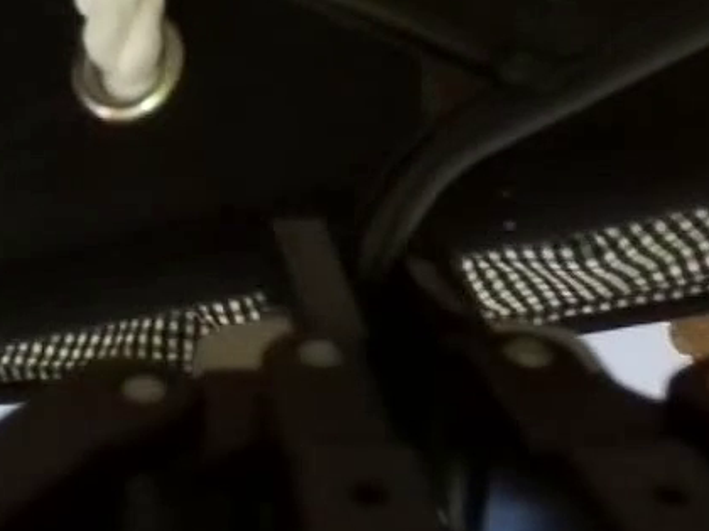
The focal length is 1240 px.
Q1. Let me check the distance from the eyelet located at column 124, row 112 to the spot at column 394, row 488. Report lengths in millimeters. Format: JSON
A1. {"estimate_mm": 135}

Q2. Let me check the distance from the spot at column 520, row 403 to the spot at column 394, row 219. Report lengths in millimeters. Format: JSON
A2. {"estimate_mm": 40}

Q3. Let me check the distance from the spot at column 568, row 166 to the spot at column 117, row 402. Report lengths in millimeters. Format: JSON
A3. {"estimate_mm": 111}

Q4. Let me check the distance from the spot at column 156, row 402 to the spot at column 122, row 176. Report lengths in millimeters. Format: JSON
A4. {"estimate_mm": 108}

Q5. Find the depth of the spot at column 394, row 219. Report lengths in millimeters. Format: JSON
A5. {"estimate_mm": 157}

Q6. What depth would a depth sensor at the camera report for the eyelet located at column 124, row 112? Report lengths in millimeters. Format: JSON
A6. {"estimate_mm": 221}

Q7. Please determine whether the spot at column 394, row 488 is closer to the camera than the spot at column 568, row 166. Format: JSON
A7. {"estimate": true}

